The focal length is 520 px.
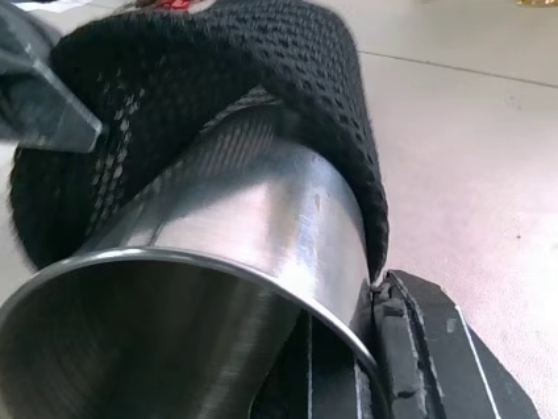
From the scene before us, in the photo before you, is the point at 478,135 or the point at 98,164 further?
the point at 478,135

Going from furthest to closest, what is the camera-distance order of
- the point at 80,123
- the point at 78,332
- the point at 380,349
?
the point at 80,123, the point at 78,332, the point at 380,349

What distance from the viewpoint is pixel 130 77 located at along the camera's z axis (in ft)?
0.368

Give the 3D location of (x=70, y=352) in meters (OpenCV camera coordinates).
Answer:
(-0.035, 0.024, 0.087)

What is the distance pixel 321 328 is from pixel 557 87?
0.207m

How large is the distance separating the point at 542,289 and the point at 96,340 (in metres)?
0.118

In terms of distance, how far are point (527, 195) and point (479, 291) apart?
0.048m

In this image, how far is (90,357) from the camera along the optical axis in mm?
93

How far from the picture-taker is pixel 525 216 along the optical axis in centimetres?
16.7

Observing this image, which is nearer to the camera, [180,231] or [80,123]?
[180,231]

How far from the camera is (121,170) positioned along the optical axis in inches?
4.60

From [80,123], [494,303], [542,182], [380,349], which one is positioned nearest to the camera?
[380,349]

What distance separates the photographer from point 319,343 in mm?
67

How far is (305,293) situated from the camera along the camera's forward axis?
2.56 inches

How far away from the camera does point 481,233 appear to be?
0.166m

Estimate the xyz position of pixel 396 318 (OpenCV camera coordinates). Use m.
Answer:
(0.017, 0.015, 0.071)

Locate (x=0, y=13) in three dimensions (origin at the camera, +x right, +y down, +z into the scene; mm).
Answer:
(-56, -40, 110)

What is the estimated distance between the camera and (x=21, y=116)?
11.0 cm

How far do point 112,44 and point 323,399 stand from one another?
85mm

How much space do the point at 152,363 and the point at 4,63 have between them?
0.219 feet

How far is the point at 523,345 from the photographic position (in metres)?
0.130

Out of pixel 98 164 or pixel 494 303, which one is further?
pixel 494 303

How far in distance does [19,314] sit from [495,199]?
0.506 feet
